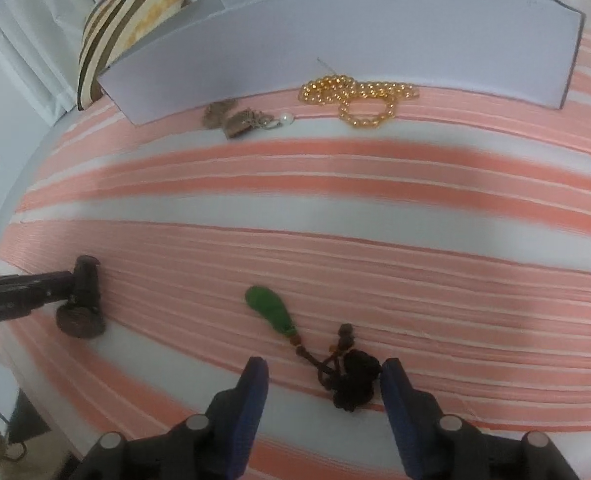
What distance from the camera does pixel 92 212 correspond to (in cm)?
27.4

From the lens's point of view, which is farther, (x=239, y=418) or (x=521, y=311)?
(x=521, y=311)

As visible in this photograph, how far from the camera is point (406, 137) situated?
183 millimetres

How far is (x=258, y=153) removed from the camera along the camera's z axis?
8.54 inches

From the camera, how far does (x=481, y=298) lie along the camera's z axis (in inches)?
4.57

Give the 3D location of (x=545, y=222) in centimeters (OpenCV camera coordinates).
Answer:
(13.3, -1.5, 12.3)

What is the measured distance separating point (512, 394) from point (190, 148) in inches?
11.40

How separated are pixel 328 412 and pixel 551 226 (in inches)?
5.89

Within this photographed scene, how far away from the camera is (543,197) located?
13.0 cm

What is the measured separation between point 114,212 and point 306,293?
0.701ft

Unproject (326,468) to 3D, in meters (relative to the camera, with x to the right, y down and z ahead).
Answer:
(0.011, 0.093, 0.099)

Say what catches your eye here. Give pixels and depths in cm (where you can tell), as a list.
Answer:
- green pendant (271, 310): 14.5 cm
- gold bead bracelet (360, 95)
- charm (242, 121): 23.4 cm
- dark knotted cord (353, 379)
- low white box (343, 36): 19.6 cm
- striped cushion (130, 21)

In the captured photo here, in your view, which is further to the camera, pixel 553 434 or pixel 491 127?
pixel 491 127

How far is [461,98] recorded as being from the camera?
0.628 ft

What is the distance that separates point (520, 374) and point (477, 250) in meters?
0.06

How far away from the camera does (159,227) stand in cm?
21.2

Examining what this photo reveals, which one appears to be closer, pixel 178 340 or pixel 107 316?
pixel 178 340

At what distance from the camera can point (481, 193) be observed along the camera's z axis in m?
0.14
